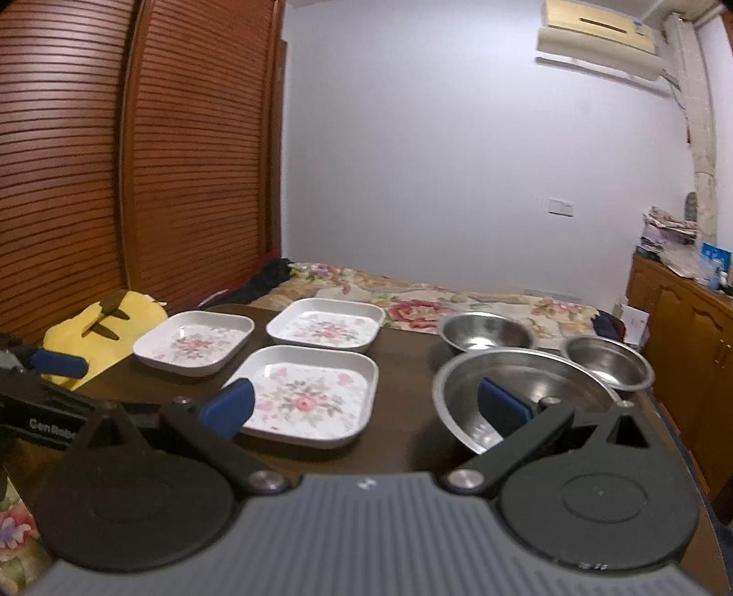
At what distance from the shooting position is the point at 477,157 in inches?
76.29

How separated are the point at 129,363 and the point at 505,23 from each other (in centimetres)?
257.5

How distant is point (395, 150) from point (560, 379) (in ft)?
6.82

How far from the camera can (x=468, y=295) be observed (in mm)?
1454

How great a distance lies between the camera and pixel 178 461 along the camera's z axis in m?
0.06

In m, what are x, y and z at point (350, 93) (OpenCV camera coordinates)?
(-0.123, -1.426, 2.031)

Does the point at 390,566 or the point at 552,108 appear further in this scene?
the point at 552,108

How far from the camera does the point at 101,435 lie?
63mm

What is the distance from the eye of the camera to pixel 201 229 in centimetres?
106.2

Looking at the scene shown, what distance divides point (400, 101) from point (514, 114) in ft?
2.47

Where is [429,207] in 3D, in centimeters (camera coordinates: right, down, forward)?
(40.0, -60.2, 213.3)

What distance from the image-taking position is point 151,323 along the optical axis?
27.46 inches

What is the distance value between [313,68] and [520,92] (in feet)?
4.79

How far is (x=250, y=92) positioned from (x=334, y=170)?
3.755 feet

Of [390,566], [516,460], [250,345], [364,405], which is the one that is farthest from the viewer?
[250,345]

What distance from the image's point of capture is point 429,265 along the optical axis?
7.396ft

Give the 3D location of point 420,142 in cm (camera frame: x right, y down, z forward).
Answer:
(34.2, -101.9, 201.4)

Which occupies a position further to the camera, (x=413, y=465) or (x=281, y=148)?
(x=281, y=148)

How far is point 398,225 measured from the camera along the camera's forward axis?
7.331 ft

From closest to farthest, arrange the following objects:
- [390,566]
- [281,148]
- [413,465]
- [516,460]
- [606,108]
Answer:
[390,566] < [516,460] < [413,465] < [606,108] < [281,148]

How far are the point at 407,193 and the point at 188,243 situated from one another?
1510 mm

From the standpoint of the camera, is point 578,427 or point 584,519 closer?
point 584,519

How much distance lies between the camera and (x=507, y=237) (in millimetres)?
2040
